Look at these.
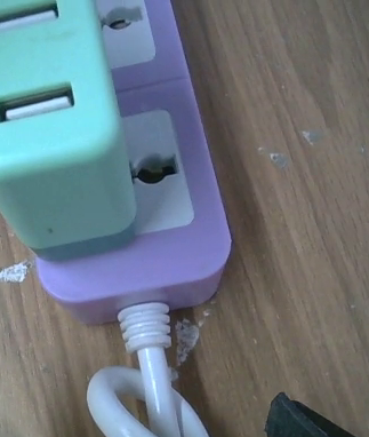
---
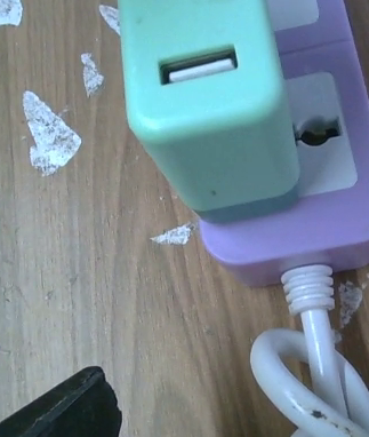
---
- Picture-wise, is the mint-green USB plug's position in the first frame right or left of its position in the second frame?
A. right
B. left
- B
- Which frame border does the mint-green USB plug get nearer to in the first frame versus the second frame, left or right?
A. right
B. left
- B
